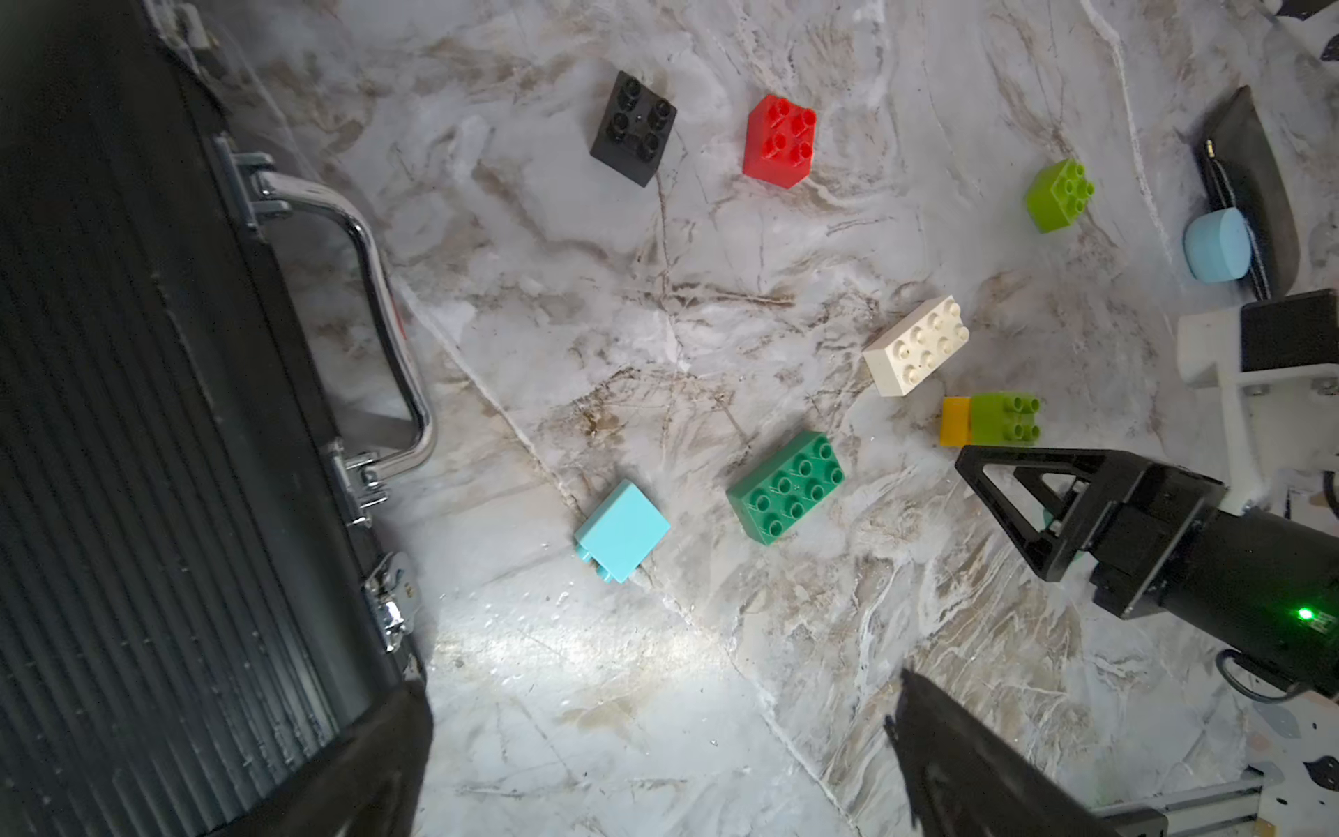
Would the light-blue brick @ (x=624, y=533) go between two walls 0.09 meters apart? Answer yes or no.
yes
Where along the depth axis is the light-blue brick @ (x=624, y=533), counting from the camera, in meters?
0.237 meters
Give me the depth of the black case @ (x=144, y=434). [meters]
0.135 meters
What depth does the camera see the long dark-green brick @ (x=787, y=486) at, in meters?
0.262 meters
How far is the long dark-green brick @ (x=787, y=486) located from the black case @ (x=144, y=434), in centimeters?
25.4 centimeters
